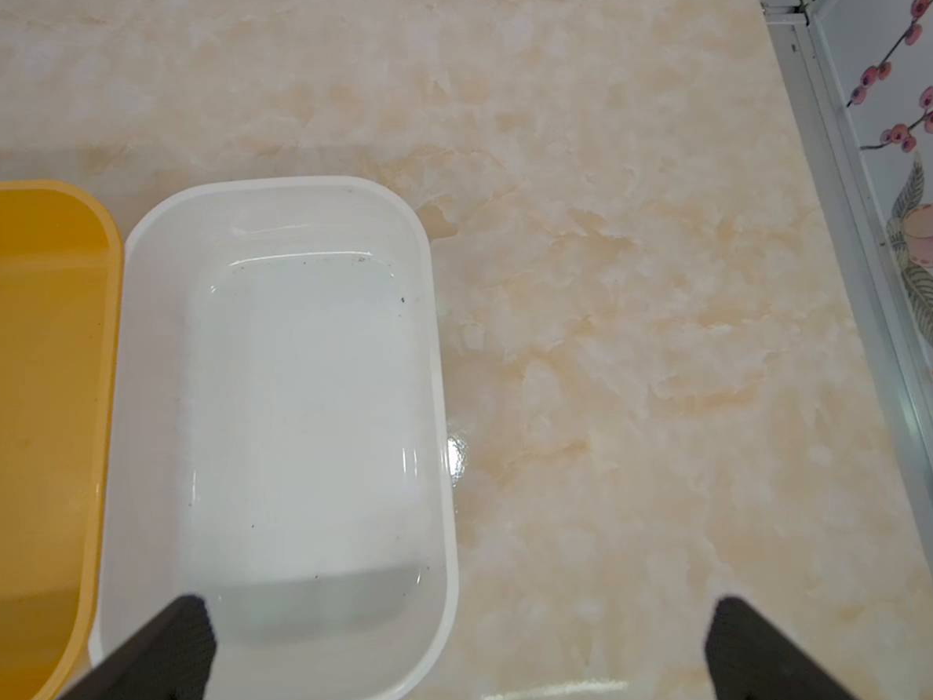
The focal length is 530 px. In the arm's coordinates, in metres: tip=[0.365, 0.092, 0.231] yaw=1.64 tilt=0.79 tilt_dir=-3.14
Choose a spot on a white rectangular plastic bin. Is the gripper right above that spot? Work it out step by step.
White rectangular plastic bin: pixel (281, 476)
Where the gripper would land: (442, 567)
Error right in the picture ≈ -0.094 m
Error up in the picture ≈ 0.043 m
Picture right, in the arm's axes = (cos(yaw), sin(yaw)) = (cos(1.64), sin(1.64)) = (-0.069, 0.998)
Picture up, in the arm's axes = (-sin(yaw), cos(yaw)) = (-0.998, -0.069)
Move = error right × picture right + error up × picture up = -0.094 × (-0.069, 0.998) + 0.043 × (-0.998, -0.069) = (-0.036, -0.097) m
Target = tip + move = (0.365, 0.092) + (-0.036, -0.097) = (0.329, -0.005) m
Length of the move = √((-0.036)² + (-0.097)²) = 0.103 m
Lined up (within 0.02 m)? 0.103 ≥ 0.02, so no
